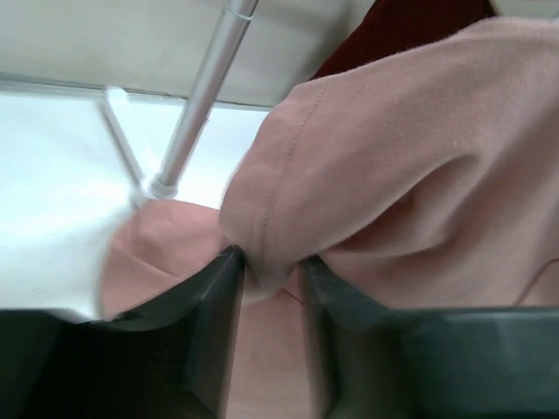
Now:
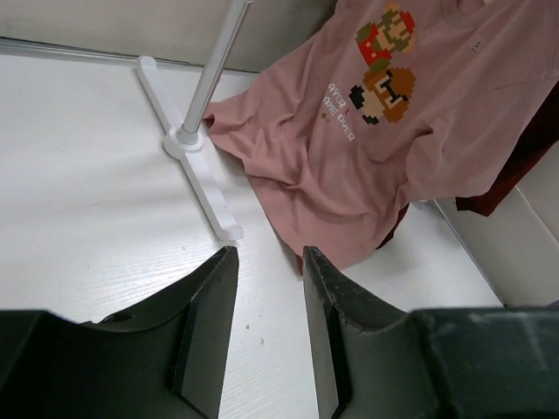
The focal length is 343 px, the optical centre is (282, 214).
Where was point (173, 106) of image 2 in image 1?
[148, 150]
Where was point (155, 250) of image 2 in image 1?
hidden
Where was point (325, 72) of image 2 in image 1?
hidden
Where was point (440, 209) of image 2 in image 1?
hidden
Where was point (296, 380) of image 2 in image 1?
out of view
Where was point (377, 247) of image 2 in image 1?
hidden
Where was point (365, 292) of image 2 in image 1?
on the gripper
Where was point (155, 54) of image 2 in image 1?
[127, 84]
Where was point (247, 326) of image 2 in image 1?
out of view
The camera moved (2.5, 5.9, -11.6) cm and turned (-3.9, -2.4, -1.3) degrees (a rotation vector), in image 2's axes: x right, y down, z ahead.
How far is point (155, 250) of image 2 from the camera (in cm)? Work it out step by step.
In image 1: hidden, so can't triangulate
Estimated depth ≈ 44.5 cm
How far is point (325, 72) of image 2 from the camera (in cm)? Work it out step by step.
In image 1: hidden, so can't triangulate
Estimated depth ≈ 67.5 cm
